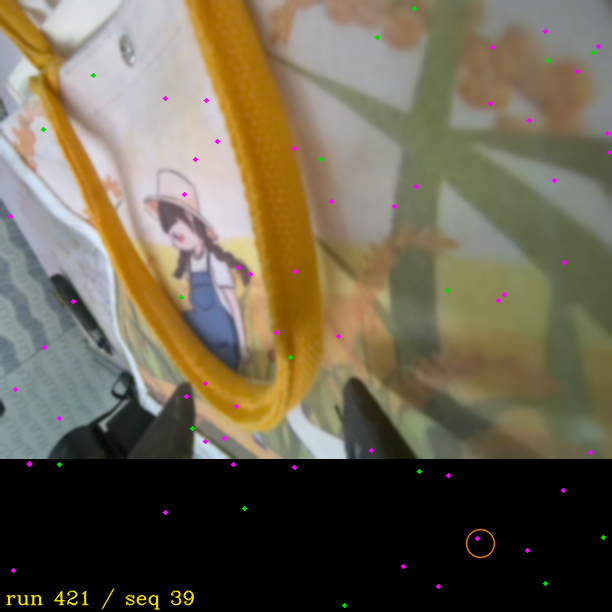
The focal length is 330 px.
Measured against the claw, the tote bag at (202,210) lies left.
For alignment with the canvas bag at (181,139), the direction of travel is left.
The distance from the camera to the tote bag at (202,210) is 138 mm.
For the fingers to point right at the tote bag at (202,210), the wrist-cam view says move up.
